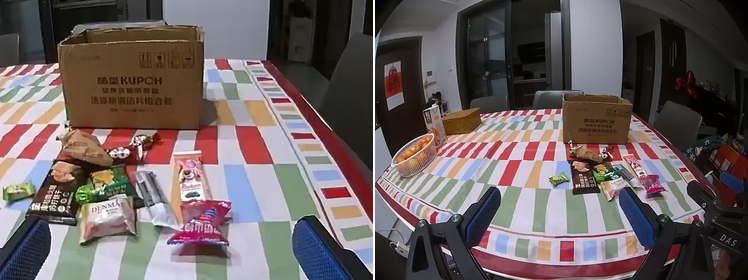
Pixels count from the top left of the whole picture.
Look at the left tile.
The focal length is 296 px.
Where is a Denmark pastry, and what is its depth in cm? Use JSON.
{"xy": [108, 221], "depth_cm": 28.4}
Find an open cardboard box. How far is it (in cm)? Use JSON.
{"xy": [131, 87], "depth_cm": 46.1}
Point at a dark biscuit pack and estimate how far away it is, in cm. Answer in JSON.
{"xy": [57, 195], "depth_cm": 32.9}
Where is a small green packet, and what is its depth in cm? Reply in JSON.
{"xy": [19, 192], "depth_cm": 33.7}
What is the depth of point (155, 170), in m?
0.400
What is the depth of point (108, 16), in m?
3.505
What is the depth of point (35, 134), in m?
0.494
